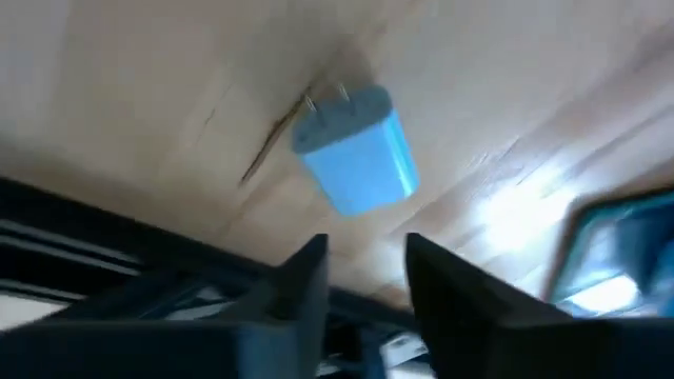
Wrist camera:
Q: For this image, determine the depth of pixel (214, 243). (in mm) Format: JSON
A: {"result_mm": 206}
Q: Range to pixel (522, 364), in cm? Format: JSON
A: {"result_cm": 5.0}
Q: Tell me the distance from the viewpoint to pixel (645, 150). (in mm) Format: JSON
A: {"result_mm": 182}
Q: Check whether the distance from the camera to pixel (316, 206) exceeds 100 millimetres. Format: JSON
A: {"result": true}
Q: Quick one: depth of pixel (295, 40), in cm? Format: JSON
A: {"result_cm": 12.3}
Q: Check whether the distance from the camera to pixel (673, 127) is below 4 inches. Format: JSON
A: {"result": false}
